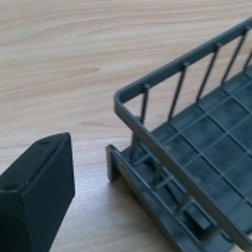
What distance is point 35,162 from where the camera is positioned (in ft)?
0.270

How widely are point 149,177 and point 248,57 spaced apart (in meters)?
0.170

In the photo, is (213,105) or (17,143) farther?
(213,105)

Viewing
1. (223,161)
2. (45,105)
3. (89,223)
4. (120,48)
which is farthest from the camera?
(120,48)

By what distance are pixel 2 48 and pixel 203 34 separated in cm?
21.0

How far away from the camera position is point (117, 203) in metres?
0.224

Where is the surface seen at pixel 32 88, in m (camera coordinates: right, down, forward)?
(-0.083, -0.033, 0.278)

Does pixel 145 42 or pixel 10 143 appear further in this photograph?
pixel 145 42

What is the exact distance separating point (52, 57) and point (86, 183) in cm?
13.5

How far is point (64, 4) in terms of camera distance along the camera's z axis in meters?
0.344

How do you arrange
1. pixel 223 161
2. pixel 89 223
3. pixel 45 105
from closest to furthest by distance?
1. pixel 89 223
2. pixel 223 161
3. pixel 45 105

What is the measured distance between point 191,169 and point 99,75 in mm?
124

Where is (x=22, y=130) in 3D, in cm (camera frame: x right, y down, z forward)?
(-8.4, 0.4, 25.4)

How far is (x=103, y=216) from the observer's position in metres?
0.219

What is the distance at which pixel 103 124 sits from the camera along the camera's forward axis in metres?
0.262

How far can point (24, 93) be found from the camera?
274 mm

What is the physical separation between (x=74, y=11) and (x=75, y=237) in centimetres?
24.1

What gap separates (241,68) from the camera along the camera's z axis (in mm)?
308

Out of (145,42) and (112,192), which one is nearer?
(112,192)

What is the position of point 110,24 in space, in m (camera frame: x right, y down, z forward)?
(-0.016, -0.109, 0.331)

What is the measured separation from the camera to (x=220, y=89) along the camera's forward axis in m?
0.289

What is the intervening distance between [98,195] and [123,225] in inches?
1.14

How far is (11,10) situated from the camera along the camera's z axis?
0.334 meters
